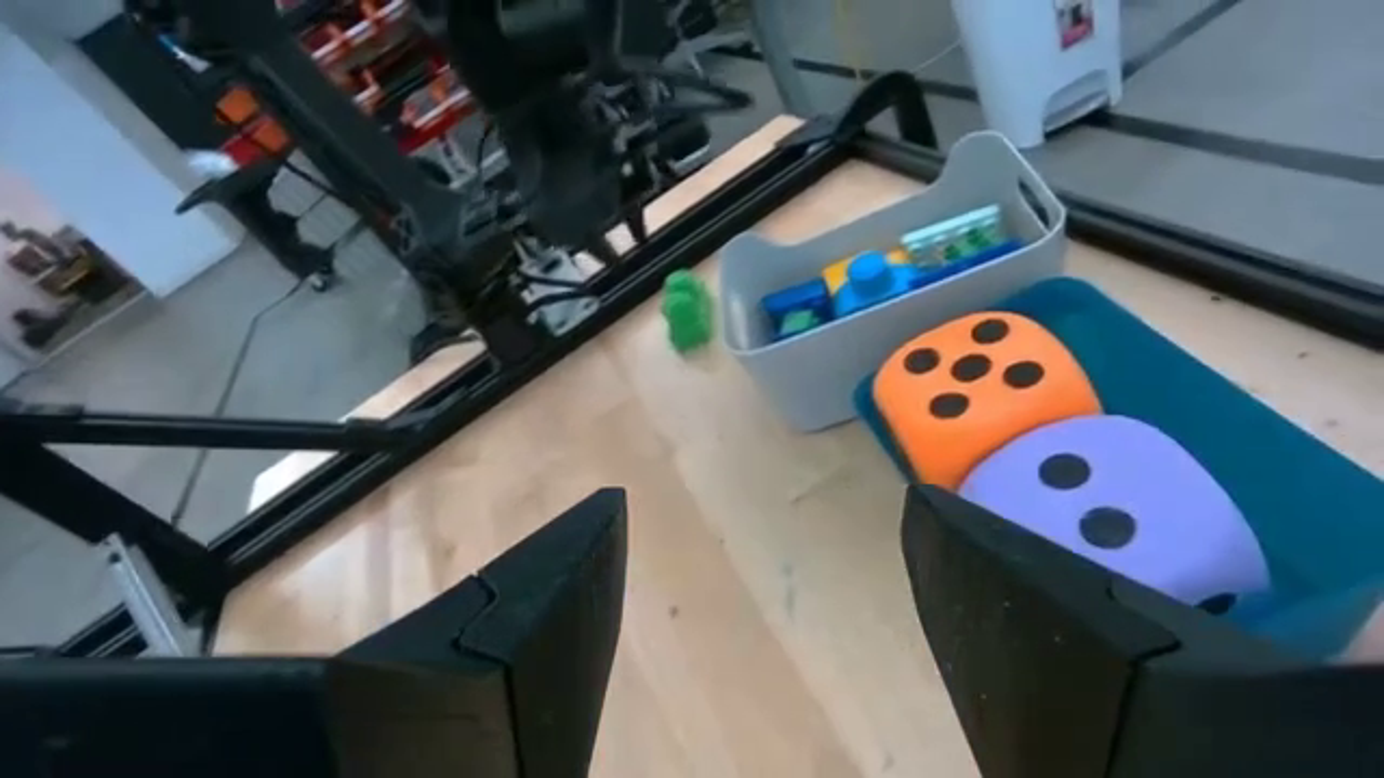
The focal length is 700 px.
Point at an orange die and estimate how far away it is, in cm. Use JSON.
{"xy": [982, 379], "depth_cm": 30.1}
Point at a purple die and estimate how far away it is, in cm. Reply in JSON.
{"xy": [1093, 478], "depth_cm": 24.9}
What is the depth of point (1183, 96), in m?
1.873
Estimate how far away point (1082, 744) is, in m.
0.063
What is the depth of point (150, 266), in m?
4.733
